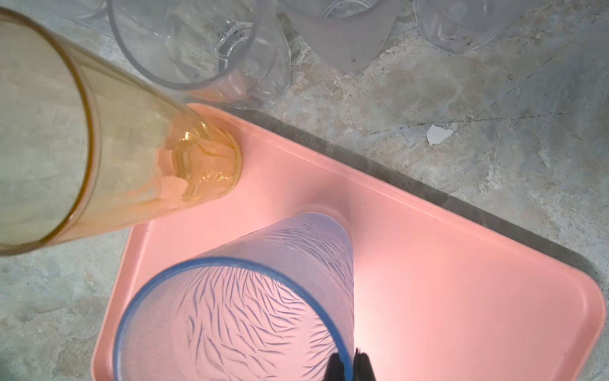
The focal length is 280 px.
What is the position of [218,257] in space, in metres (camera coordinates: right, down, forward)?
(-0.026, 0.020, 0.092)

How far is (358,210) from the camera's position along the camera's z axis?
22.6 centimetres

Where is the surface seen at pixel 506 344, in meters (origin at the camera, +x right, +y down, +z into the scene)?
(0.169, 0.120, 0.204)

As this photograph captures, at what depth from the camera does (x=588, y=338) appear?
0.182 metres

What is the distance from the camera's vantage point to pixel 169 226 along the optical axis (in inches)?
10.31

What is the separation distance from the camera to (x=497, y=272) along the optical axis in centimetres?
20.3

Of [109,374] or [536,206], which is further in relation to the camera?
[109,374]

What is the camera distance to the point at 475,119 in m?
0.207

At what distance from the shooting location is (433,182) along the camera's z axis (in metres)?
0.215

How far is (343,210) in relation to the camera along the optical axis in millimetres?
229

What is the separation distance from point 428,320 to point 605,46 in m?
0.240

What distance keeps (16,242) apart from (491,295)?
0.280m

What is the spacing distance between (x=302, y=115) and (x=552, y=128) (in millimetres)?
198

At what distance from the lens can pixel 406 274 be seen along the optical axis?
0.723 feet

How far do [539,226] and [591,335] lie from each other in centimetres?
8.8

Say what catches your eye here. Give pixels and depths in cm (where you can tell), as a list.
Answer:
- tall amber glass (48, 137)
- salmon-pink tray (454, 287): 21.2 cm
- blue-violet glass (240, 308)
